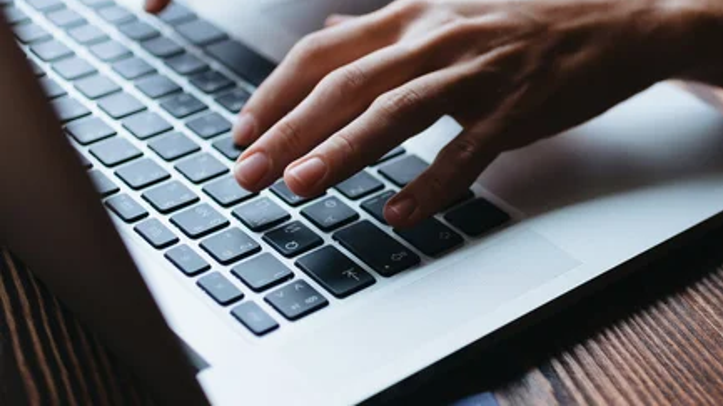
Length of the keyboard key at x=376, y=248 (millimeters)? 26 mm.
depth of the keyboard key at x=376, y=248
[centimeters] 49.9 cm.
